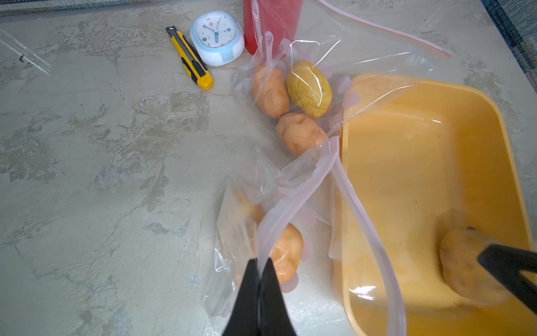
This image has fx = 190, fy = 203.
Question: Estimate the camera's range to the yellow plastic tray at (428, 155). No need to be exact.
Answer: Maybe 35 centimetres.

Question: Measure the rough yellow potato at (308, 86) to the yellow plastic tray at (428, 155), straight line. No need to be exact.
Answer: approx 27 centimetres

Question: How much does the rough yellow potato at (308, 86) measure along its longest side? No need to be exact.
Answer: Maybe 8 centimetres.

